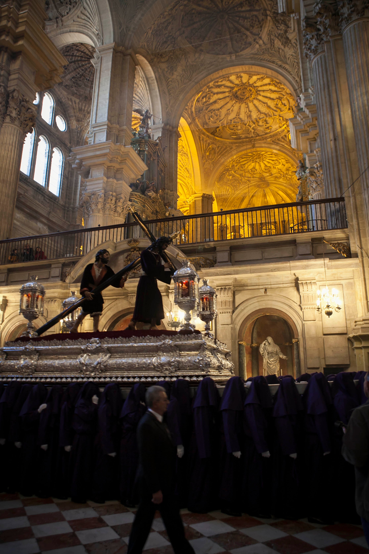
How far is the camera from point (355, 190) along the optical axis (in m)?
9.05

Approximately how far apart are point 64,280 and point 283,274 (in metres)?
5.68

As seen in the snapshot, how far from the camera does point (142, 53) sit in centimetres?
1950

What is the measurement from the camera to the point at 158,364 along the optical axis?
14.5 ft

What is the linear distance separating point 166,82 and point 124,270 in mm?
18489

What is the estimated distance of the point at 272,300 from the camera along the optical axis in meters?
9.50

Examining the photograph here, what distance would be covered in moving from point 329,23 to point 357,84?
8.12 feet

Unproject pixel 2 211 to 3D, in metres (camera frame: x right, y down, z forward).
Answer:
(-5.96, -2.14, 13.39)

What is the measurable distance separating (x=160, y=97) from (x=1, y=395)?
1913cm

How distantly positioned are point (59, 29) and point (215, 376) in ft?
65.9

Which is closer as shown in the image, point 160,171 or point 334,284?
point 334,284

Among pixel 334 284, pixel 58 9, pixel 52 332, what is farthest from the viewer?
pixel 58 9

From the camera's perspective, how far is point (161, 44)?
65.2 ft

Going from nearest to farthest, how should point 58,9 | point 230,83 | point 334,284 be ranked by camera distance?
point 334,284 → point 58,9 → point 230,83

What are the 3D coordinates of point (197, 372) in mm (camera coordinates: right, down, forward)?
(142, 1004, 4267)

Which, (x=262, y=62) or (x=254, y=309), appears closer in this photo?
(x=254, y=309)

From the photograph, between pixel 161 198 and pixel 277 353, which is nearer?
pixel 277 353

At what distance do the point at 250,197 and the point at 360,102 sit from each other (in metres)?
22.8

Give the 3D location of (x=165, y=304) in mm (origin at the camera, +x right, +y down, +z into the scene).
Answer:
(-478, 704, 10370)

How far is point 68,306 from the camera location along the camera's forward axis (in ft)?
21.2

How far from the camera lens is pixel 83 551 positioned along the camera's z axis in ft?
9.04

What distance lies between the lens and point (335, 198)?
9.43 meters

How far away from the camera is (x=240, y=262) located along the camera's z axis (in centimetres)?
975
